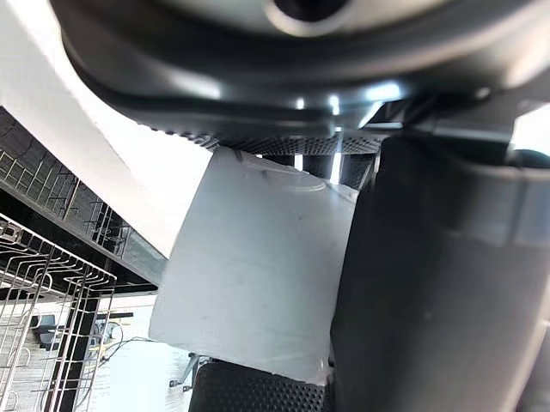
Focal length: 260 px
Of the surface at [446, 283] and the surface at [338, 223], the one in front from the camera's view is the surface at [446, 283].
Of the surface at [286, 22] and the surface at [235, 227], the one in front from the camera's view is the surface at [286, 22].
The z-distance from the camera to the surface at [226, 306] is 6.3 centimetres.
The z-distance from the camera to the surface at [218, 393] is 6.2 centimetres.
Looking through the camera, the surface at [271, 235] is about 6.8 centimetres away.
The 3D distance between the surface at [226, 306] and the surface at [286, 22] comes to 5.9 centimetres.
